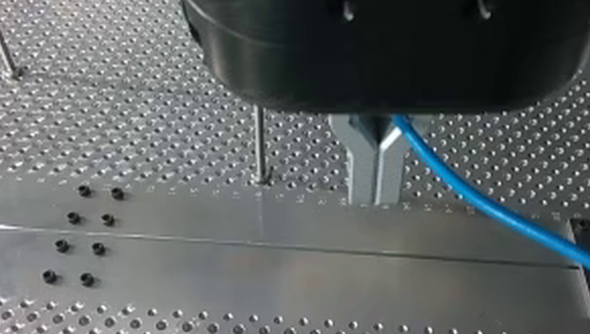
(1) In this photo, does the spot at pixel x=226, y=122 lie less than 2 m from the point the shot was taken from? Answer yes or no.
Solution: yes
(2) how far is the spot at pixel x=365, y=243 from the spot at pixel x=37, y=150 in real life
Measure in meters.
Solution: 0.33 m
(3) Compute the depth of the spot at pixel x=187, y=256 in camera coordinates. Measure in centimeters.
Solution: 53 cm
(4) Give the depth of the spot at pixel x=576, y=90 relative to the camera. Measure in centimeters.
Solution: 68 cm
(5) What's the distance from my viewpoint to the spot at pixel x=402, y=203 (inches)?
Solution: 23 in
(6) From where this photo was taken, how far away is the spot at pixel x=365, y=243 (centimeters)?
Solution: 54 cm
